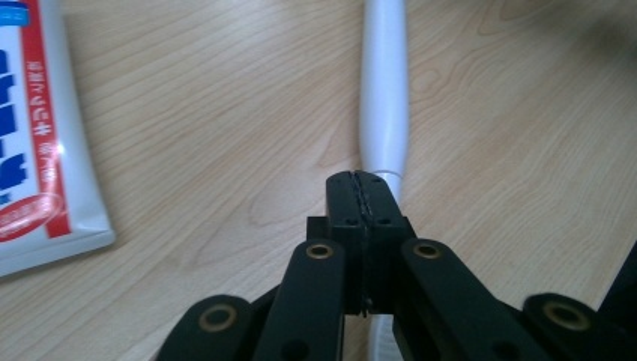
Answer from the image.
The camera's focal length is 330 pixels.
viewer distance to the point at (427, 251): 72 millimetres
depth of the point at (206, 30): 195 millimetres
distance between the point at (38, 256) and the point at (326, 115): 135 millimetres
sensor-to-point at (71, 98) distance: 142 millimetres
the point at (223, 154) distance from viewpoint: 156 millimetres
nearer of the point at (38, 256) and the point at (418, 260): the point at (418, 260)
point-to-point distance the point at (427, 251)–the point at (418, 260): 6 millimetres
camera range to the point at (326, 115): 173 millimetres
